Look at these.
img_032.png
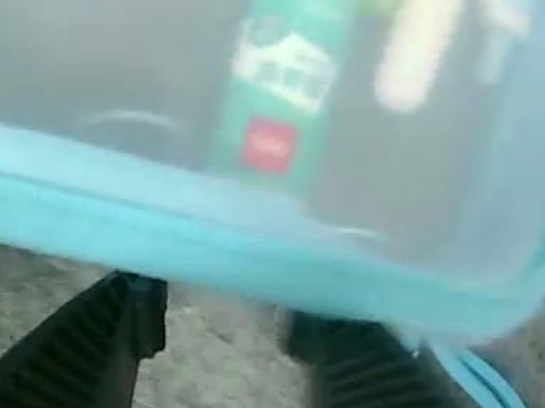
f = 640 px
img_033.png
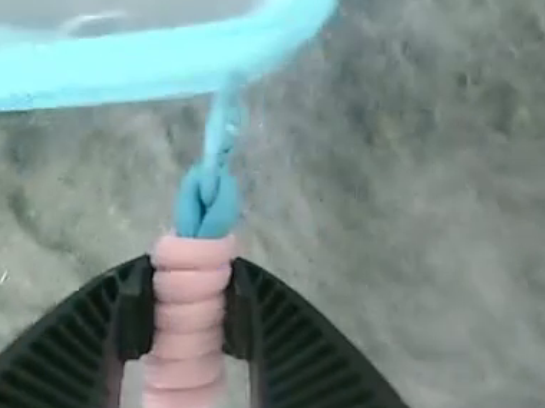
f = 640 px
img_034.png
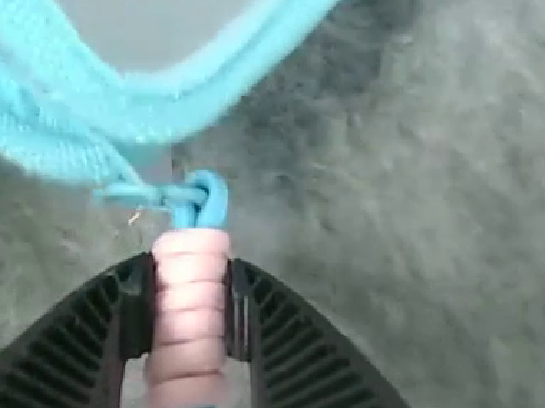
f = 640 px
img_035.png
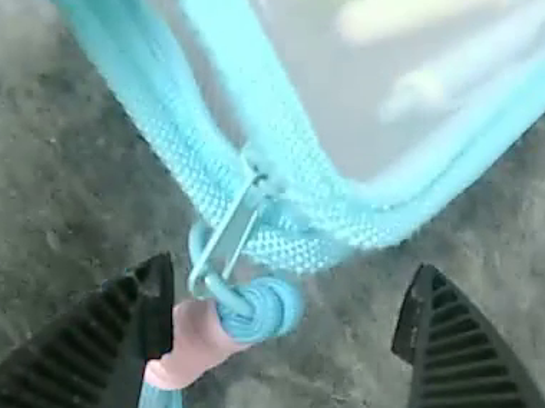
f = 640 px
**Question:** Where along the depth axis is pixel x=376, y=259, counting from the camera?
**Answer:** approximately 8.0 inches

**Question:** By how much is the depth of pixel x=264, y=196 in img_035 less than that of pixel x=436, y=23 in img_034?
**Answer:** 2.6 inches

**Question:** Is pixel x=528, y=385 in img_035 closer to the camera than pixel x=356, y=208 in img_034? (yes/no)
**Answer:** yes

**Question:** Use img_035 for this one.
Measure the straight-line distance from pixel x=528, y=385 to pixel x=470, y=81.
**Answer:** approximately 5.4 inches

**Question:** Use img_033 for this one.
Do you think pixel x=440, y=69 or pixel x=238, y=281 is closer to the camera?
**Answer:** pixel x=238, y=281

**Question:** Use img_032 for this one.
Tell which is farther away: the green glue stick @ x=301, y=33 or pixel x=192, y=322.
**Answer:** pixel x=192, y=322

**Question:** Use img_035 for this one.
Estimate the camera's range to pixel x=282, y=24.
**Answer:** approximately 8.5 inches

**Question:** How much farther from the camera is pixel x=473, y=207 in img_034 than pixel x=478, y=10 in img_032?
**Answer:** 1.3 inches

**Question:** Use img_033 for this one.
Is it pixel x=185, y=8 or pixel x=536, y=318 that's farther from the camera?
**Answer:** pixel x=536, y=318

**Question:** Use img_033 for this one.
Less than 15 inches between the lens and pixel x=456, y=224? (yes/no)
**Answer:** yes

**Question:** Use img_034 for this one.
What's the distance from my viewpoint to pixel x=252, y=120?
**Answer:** approximately 7.4 inches

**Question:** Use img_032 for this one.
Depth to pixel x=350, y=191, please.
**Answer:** approximately 6.8 inches

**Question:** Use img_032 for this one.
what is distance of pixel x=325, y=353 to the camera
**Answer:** approximately 4.1 inches

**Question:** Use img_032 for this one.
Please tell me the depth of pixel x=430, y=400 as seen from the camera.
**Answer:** approximately 3.7 inches

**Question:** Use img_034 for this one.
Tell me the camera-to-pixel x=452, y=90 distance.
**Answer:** approximately 7.8 inches

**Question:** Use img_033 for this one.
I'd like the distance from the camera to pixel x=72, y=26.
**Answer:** approximately 6.7 inches

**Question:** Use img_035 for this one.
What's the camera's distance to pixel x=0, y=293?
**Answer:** approximately 7.3 inches

